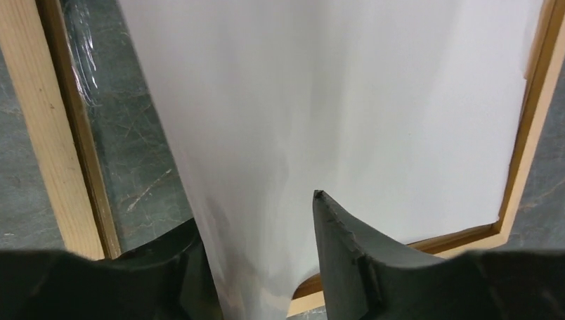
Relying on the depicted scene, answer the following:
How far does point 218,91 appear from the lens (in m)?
0.15

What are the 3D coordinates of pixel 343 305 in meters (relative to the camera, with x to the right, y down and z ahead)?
(0.018, 0.043, 0.088)

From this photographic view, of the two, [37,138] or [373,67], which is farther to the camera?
[373,67]

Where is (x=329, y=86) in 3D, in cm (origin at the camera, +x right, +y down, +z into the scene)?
(2.6, -4.1, 17.2)

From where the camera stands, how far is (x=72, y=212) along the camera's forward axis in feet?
0.45

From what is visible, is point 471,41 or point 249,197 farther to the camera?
point 471,41

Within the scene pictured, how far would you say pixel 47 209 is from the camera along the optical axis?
0.487 ft

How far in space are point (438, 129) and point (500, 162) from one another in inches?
3.20

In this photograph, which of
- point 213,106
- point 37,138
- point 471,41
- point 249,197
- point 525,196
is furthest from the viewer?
point 525,196

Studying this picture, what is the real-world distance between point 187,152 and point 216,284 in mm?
81

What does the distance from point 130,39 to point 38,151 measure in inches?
2.48

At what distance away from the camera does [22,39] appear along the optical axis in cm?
11.1

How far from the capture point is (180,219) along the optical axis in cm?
17.7

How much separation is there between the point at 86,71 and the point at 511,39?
0.858 ft

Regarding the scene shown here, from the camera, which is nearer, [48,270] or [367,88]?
[48,270]

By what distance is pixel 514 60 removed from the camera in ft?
0.72

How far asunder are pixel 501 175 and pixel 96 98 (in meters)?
0.30

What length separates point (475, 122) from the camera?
0.23 metres

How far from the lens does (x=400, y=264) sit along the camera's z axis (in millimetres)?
61

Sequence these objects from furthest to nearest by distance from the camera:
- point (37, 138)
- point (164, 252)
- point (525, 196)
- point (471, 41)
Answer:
1. point (525, 196)
2. point (471, 41)
3. point (37, 138)
4. point (164, 252)

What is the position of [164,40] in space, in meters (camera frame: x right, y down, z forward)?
(-0.055, -0.056, 0.141)

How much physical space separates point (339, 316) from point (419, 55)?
6.34 inches

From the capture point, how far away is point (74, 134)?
5.25 inches
